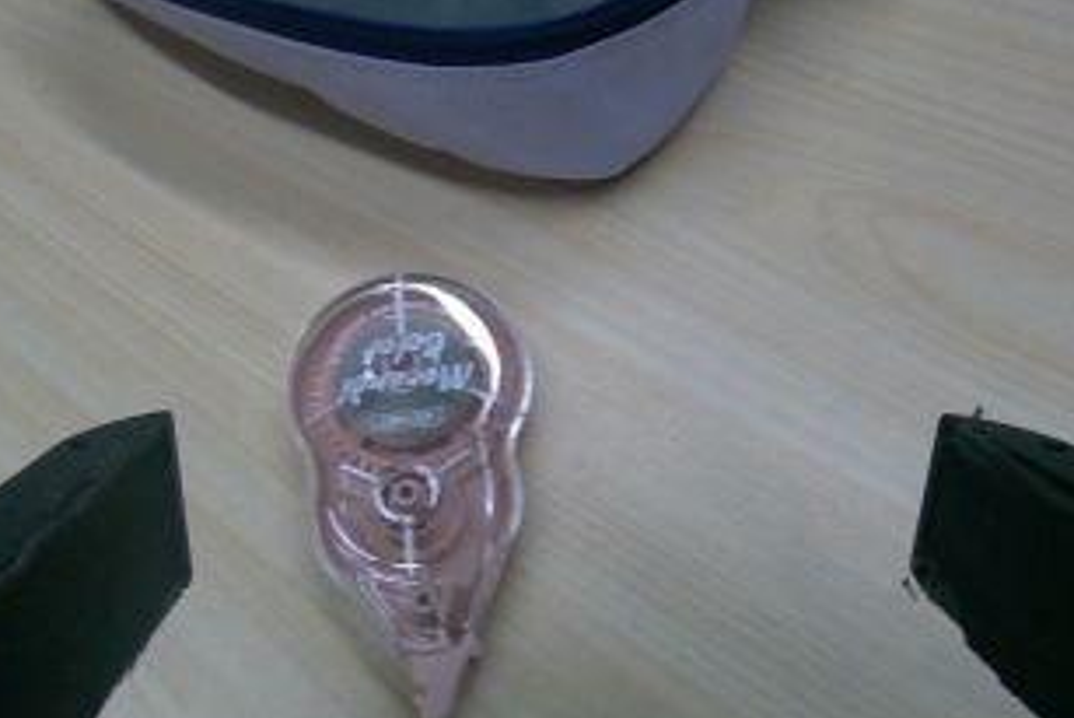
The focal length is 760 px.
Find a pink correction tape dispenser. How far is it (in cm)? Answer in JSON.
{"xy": [414, 376], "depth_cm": 16.0}
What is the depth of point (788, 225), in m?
0.187
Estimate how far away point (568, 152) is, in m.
0.179
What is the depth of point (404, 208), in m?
0.200
